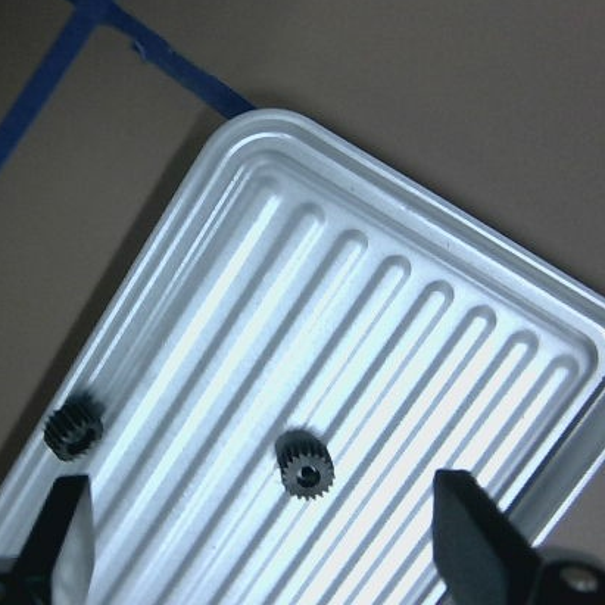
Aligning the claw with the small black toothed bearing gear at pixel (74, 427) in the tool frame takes 6 cm to the left and 2 cm down.
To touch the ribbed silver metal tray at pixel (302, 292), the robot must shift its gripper 2 cm to the right, 3 cm up and 12 cm forward.
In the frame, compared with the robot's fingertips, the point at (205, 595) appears lower.
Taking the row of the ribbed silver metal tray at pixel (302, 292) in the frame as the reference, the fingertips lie below it.
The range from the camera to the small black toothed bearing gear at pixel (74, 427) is 26 cm.
